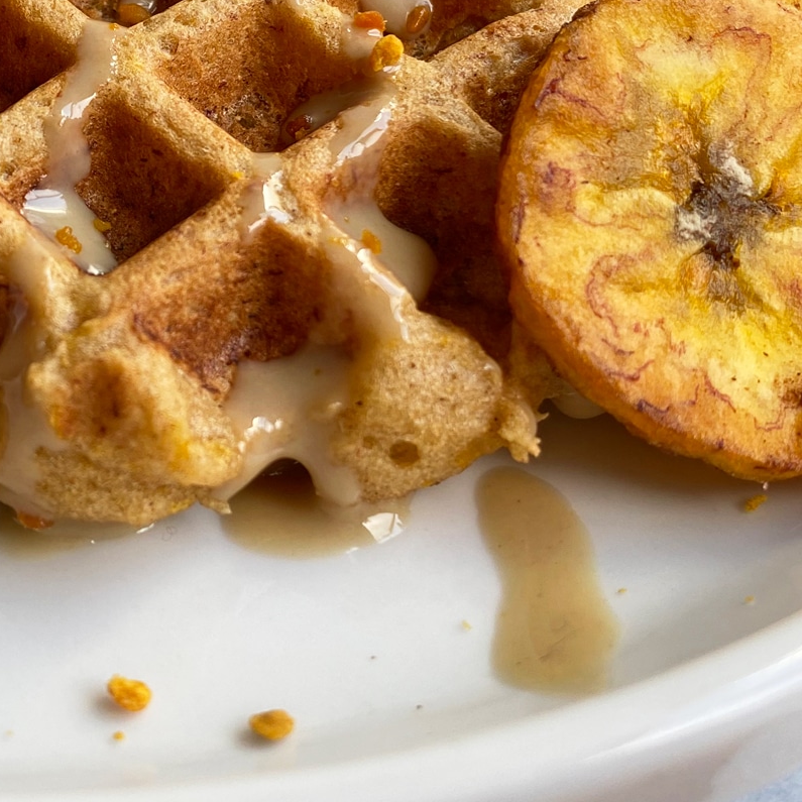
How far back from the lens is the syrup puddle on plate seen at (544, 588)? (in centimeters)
It's about 20.1 cm away.
